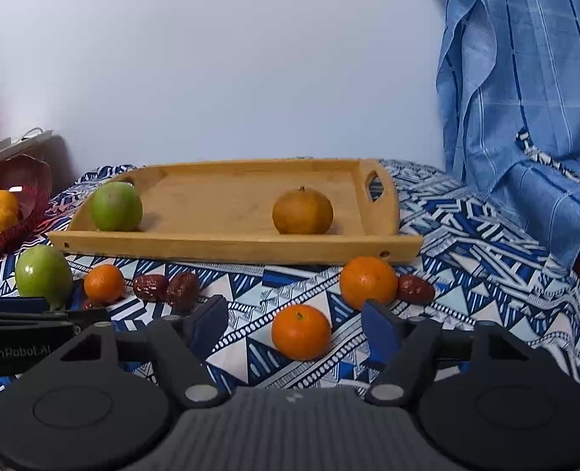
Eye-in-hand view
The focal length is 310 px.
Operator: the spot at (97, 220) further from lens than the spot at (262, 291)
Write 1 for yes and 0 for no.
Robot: 1
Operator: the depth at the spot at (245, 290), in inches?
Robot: 9.5 inches.
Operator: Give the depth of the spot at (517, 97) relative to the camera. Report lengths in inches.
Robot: 18.6 inches.
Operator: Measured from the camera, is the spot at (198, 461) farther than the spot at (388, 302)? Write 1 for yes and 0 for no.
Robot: 0
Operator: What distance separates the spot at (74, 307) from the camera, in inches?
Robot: 8.7 inches.
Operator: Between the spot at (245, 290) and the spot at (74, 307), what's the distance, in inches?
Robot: 6.0 inches.
